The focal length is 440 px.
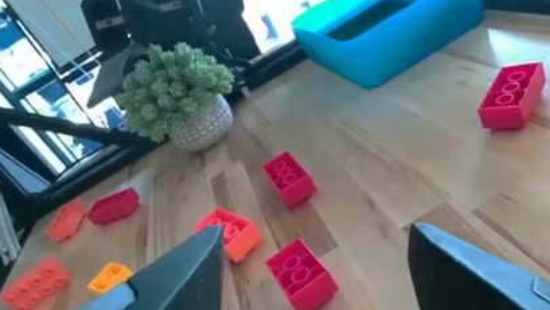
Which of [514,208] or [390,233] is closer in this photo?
[514,208]

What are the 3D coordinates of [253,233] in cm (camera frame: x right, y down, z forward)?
(-1.8, 6.7, 37.3)

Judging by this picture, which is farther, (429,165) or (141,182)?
(141,182)

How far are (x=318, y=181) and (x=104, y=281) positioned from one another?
0.736 feet

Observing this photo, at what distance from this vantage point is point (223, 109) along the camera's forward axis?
0.61 metres

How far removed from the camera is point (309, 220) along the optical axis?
36.4cm

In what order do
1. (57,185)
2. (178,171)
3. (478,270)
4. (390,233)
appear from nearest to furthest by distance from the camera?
(478,270)
(390,233)
(178,171)
(57,185)

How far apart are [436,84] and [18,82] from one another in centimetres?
324.8

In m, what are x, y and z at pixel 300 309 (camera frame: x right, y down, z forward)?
(0.017, 0.101, 0.282)

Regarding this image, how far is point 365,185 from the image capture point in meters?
0.36

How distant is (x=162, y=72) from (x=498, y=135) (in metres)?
0.40

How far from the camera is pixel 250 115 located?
0.64m

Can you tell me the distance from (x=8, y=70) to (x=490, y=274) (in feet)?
11.45

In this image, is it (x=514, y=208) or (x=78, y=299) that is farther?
(x=78, y=299)

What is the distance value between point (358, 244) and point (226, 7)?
0.40 m

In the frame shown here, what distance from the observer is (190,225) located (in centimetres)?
46.3

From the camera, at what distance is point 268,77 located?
2.437 feet

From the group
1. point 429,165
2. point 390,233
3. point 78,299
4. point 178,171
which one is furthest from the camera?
point 178,171

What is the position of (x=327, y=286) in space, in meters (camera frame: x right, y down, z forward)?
(0.034, 0.086, 0.284)

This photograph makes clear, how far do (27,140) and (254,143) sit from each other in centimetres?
292.3

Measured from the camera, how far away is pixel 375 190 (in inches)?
13.87

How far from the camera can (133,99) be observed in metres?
0.56

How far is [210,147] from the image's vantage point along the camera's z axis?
61.4 centimetres
